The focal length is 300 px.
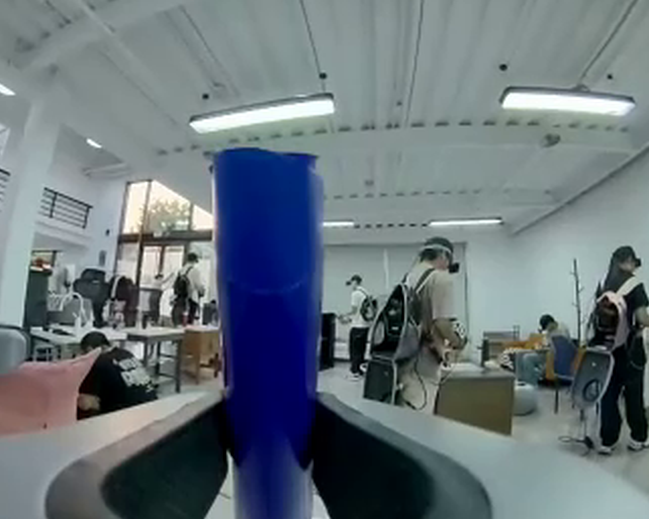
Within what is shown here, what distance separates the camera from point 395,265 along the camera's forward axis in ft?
17.220

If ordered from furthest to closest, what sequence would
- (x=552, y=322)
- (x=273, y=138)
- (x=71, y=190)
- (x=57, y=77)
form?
(x=71, y=190)
(x=552, y=322)
(x=273, y=138)
(x=57, y=77)

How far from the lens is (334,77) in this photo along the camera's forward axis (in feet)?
7.285

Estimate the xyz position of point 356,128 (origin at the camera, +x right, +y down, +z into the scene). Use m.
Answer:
(0.349, -1.318, 2.947)

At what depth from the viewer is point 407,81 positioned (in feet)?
7.420

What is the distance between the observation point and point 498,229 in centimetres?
521.2

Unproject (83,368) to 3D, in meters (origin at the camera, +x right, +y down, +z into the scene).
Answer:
(-1.122, 0.539, 1.143)

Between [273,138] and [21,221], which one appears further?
[273,138]

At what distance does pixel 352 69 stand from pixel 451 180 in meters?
2.656

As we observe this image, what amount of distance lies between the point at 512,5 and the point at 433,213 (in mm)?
3426

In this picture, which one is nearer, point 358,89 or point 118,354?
point 118,354

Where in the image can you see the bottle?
[267,372]

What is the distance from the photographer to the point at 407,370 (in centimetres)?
166.0

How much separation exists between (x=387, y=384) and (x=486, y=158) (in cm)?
315.1

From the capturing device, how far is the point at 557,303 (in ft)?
14.114

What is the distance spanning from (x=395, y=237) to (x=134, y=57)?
181.95 inches

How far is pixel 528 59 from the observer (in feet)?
6.234

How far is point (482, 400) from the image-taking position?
165.3cm
